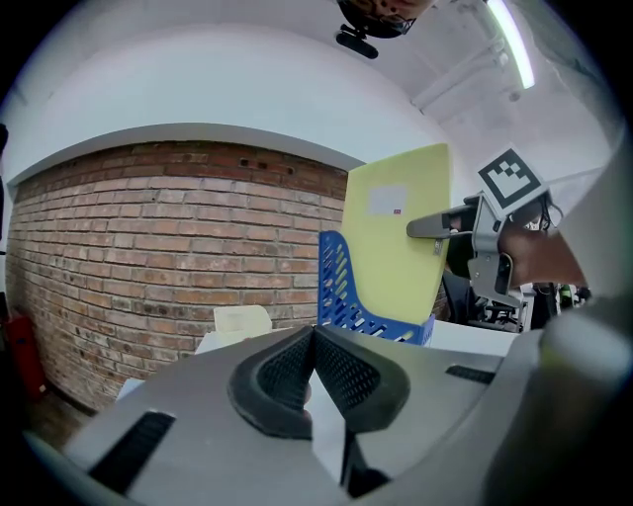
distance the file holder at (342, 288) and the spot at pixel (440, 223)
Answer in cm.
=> 22.3 centimeters
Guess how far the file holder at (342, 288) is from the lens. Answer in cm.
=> Roughly 31.9 centimeters.
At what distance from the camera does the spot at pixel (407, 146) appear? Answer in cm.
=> 77.1 centimeters from the camera.
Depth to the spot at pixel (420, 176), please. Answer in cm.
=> The depth is 19.9 centimeters.
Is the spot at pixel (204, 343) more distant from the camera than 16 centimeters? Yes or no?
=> Yes
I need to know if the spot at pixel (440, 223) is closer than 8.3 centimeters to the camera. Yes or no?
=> No
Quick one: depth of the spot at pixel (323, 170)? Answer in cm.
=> I'd say 64.6 centimeters.
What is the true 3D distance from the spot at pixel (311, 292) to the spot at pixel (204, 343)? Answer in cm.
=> Straight line: 39.7 centimeters.
